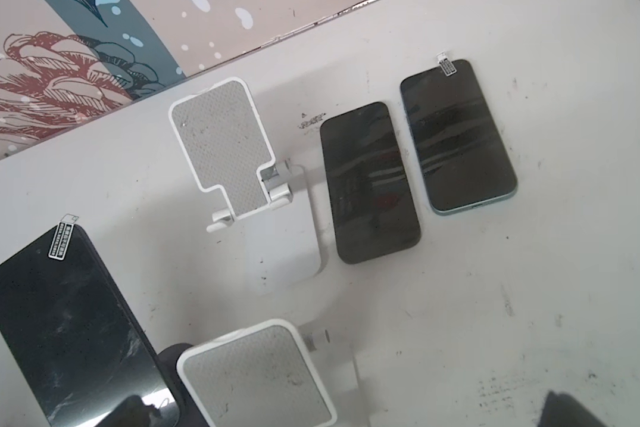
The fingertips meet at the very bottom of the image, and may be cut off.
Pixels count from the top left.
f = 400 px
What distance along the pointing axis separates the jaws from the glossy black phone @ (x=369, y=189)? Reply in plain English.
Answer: To be level with the glossy black phone @ (x=369, y=189), the gripper must still advance 0.253 m.
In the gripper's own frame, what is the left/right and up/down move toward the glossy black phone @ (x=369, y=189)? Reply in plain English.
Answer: In the gripper frame, pointing the fingers straight at the glossy black phone @ (x=369, y=189) calls for a shift of 0.021 m to the right and 0.075 m down.
